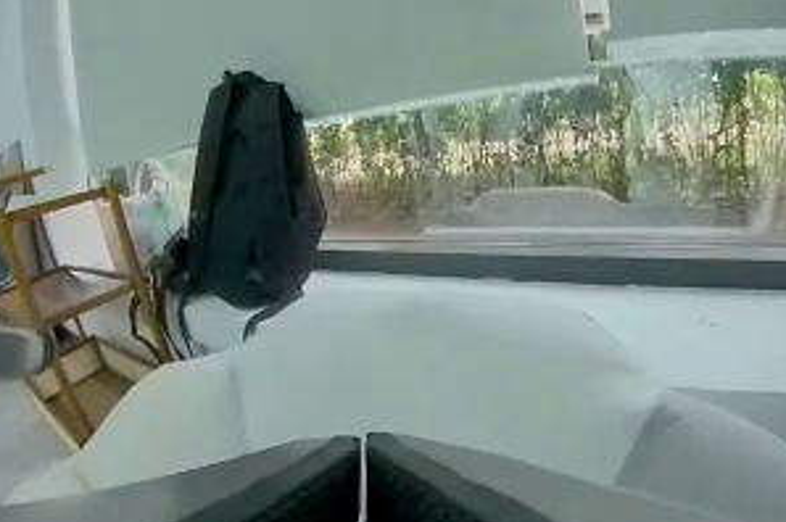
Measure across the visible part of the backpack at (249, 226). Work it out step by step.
Actual size ≈ 45.5 cm
Edges: (229, 305), (285, 90)
Size in the image = sqrt((285 - 229)^2 + (305 - 90)^2) = 222 px
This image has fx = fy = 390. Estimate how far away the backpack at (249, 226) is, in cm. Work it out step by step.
Depth = focal length * actual size / size in the image = 390 * 45.5 / 222 = 79.9 cm
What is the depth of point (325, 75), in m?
0.77
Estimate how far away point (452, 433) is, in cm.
35.7
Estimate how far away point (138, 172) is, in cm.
123.2
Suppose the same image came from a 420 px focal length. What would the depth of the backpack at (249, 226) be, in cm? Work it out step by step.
Depth = focal length * actual size / size in the image = 420 * 45.5 / 222 = 86.1 cm
